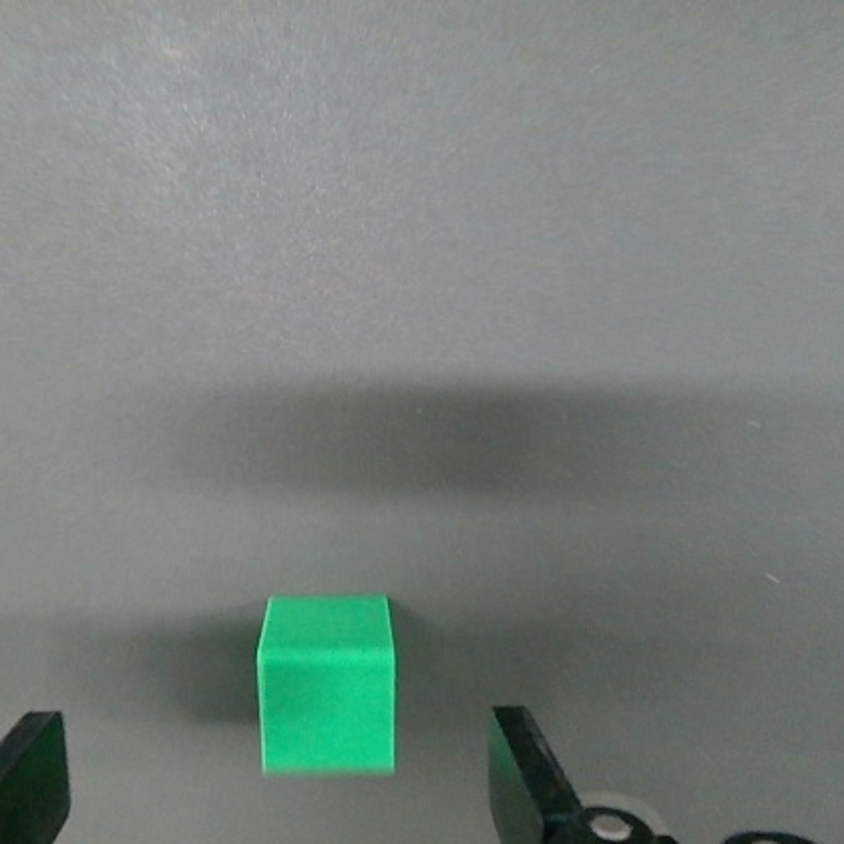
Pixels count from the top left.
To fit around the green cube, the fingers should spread 3 cm.
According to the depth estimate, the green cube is 19 cm from the camera.
